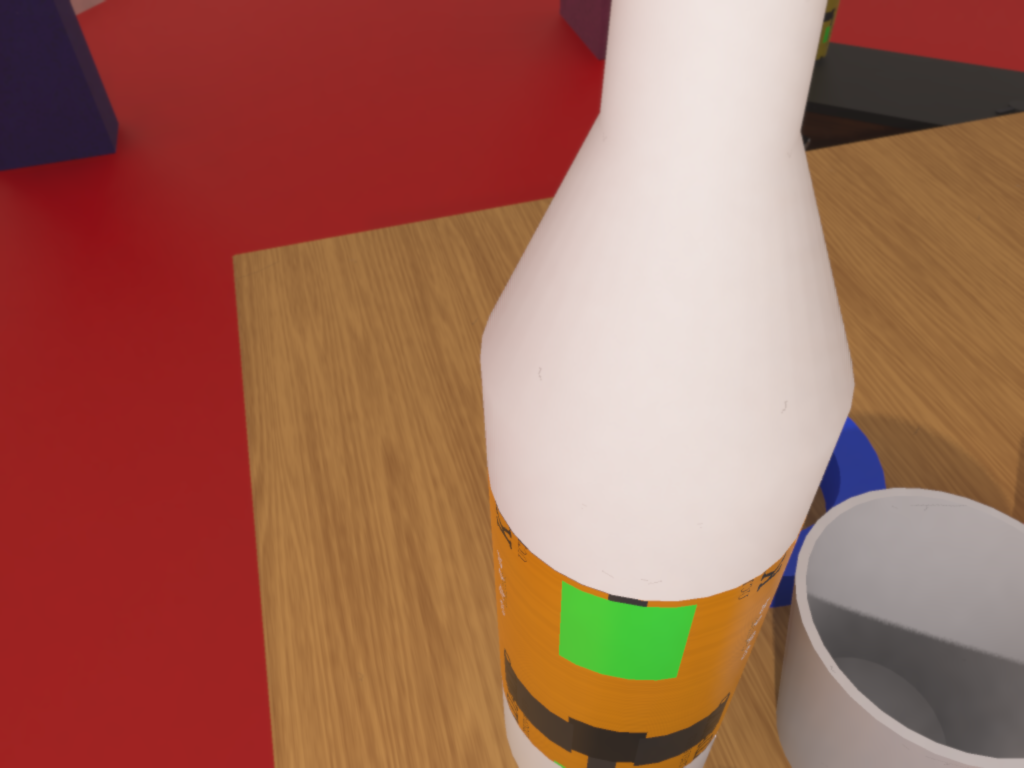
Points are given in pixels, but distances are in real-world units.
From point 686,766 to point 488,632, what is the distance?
9.9 cm

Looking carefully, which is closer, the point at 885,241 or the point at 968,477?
the point at 968,477

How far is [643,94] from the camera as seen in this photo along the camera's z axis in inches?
4.64

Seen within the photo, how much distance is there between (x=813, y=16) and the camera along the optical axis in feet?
0.36

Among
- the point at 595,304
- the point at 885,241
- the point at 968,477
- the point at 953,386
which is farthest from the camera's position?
the point at 885,241

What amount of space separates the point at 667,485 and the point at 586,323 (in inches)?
1.25

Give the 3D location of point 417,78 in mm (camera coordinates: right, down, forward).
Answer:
(-259, -837, 2230)

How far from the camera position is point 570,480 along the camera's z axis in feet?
0.49

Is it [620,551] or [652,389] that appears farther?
[620,551]

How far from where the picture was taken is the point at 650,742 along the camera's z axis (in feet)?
0.74

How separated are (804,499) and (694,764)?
138mm

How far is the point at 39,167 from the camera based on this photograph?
1944 mm

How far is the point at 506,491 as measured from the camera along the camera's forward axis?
17.4 centimetres

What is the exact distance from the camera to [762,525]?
15.5 cm

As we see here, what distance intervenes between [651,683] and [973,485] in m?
0.25

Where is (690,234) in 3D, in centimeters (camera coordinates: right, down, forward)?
(2.7, -2.3, 12.5)

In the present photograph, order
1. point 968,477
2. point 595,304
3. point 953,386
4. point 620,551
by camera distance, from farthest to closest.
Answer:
point 953,386, point 968,477, point 620,551, point 595,304

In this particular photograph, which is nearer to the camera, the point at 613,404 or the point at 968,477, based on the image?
the point at 613,404

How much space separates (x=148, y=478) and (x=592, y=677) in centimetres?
123.5

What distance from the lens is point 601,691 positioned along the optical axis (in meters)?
0.20

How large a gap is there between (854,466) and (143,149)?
6.702 feet

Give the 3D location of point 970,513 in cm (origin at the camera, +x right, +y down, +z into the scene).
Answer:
(14.5, 4.1, 25.7)

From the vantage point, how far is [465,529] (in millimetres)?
361
